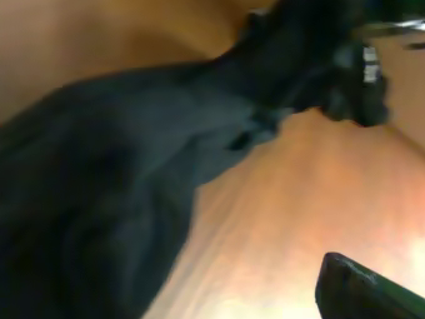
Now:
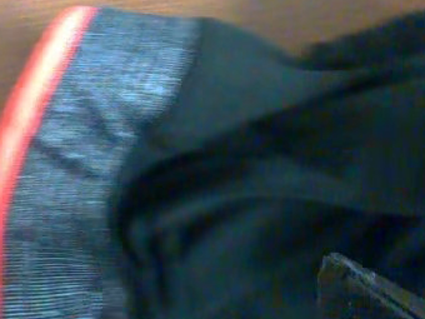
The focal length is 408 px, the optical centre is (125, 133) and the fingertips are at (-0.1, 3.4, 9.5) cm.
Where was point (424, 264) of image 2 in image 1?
[96, 233]
